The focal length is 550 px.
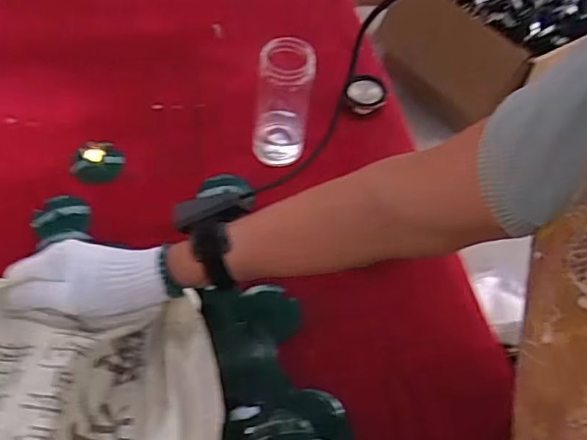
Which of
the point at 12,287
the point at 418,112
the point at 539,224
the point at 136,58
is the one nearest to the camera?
the point at 539,224

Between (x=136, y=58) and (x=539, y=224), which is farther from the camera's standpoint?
(x=136, y=58)

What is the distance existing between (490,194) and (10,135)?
72.1cm

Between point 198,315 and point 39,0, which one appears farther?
point 39,0

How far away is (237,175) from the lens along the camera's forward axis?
0.851 m

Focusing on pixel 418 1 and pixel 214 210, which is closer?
pixel 214 210

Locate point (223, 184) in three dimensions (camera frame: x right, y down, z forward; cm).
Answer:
(-11.0, -5.3, 83.3)

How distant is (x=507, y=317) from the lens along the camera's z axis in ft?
3.357

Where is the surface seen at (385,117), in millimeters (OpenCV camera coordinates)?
(156, -177, 975)

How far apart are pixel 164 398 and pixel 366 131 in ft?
2.073

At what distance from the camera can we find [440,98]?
1624 mm

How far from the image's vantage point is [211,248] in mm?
490

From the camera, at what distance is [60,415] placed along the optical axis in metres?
0.411

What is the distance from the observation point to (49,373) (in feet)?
1.387

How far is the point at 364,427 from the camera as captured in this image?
0.645 metres

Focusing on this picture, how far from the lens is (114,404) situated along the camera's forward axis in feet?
1.574

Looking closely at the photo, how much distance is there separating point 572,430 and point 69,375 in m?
0.350

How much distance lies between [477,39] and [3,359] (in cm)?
154.4

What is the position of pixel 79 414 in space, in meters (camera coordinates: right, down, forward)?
(-0.179, 0.162, 0.440)

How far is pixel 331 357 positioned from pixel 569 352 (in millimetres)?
381

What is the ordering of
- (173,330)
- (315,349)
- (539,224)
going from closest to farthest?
(539,224)
(173,330)
(315,349)

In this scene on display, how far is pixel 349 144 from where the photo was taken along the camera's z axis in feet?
3.220

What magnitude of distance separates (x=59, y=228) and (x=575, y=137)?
0.683m
